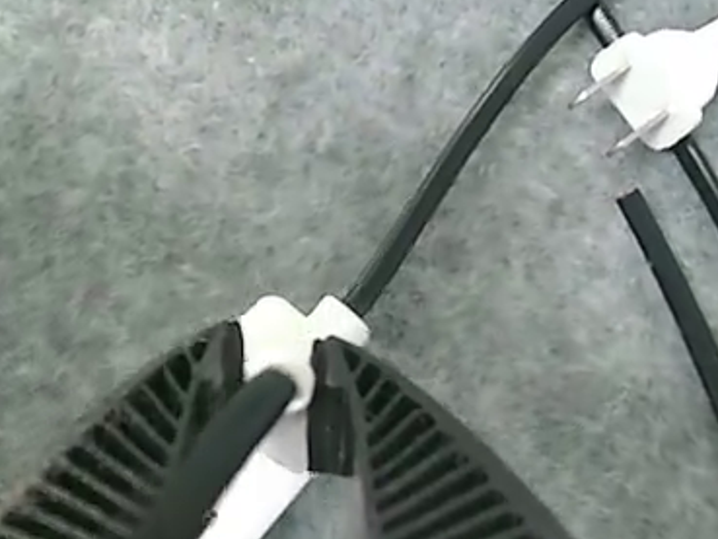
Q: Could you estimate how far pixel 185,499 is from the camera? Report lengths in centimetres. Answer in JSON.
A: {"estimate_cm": 9.8}
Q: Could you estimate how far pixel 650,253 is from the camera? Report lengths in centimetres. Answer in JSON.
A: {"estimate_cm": 20.0}
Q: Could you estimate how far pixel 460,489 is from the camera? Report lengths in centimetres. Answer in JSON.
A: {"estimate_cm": 10.1}
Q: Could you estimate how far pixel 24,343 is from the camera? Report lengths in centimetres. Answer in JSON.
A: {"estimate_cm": 18.2}
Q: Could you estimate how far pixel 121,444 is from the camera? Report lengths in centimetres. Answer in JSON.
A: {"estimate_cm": 10.1}
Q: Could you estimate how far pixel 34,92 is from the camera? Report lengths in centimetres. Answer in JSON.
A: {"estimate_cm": 19.8}
